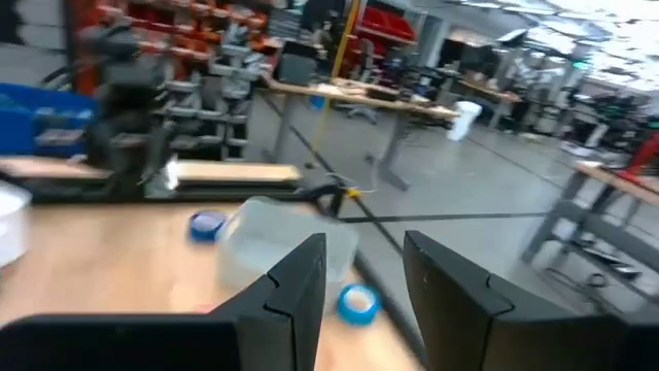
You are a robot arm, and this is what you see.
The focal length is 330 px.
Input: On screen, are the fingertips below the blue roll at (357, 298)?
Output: No.
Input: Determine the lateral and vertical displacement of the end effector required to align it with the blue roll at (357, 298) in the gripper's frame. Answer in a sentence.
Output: In the gripper's own frame, pointing the fingers straight at the blue roll at (357, 298) calls for a shift of 1 inch right and 11 inches down.
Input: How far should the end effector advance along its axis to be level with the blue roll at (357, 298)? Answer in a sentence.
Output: In the gripper's forward direction, the gap from the tips to the blue roll at (357, 298) measures 12 inches.
